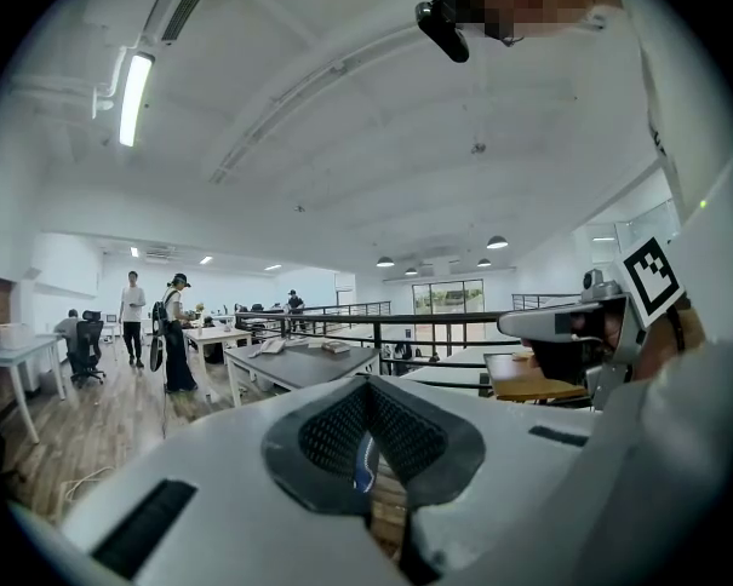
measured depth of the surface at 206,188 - 7.6 feet.
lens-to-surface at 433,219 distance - 15.9 feet.
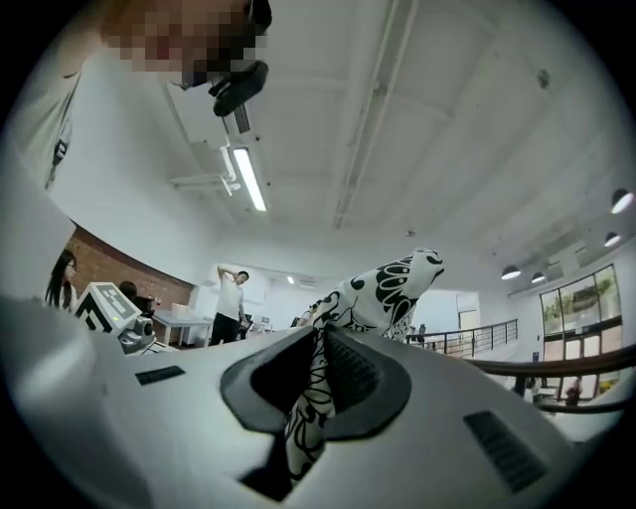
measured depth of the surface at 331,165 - 8.5 feet.
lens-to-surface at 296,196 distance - 11.2 feet.
